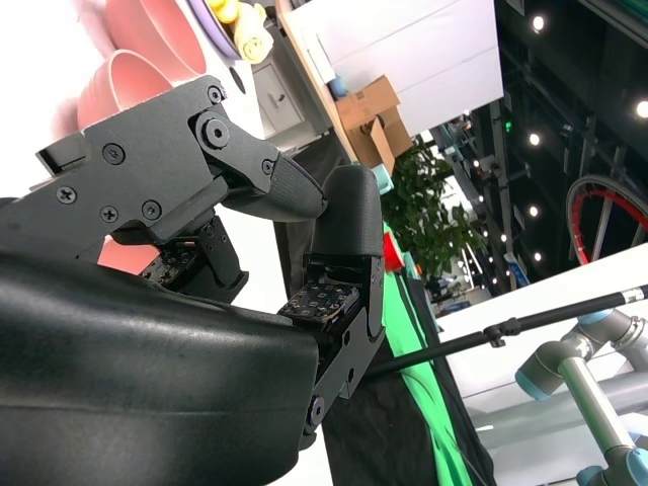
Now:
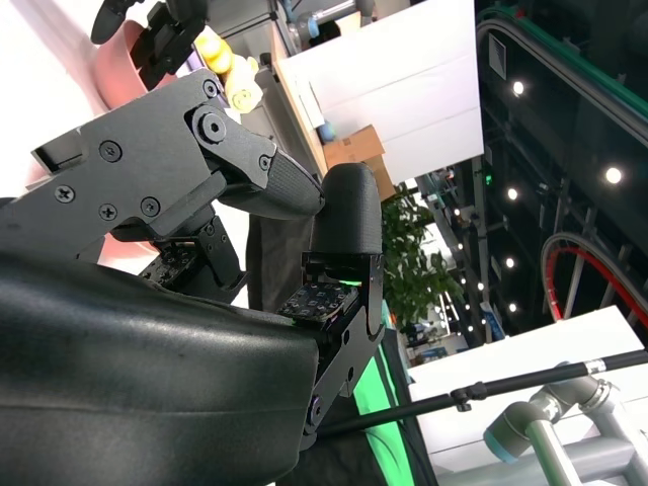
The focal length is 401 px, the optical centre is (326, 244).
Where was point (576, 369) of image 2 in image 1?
[613, 298]
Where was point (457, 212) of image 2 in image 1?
[476, 163]
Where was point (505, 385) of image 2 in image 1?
[540, 319]
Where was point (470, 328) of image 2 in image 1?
[494, 280]
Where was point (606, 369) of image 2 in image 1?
[644, 297]
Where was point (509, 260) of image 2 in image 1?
[533, 209]
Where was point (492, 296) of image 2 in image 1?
[516, 246]
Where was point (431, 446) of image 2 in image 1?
[463, 390]
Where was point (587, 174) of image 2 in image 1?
[615, 111]
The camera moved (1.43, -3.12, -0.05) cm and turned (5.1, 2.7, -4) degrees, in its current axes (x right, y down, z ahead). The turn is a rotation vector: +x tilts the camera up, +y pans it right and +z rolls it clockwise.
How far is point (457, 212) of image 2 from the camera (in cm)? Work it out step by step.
Match in image 1: (476, 163)
Lens distortion: small
With the camera's turn undone = (476, 163) rotated by (-5.1, -2.7, 4) degrees = (457, 210)
Shift in y = 210 - 212 = -2 px, too small to triangulate
Estimated depth ≈ 490.4 cm
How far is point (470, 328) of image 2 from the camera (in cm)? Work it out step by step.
Match in image 1: (494, 280)
Lens distortion: small
With the camera's turn undone = (494, 280) rotated by (-5.1, -2.7, 4) degrees = (470, 326)
Shift in y = 326 - 328 = -2 px, too small to triangulate
Estimated depth ≈ 498.3 cm
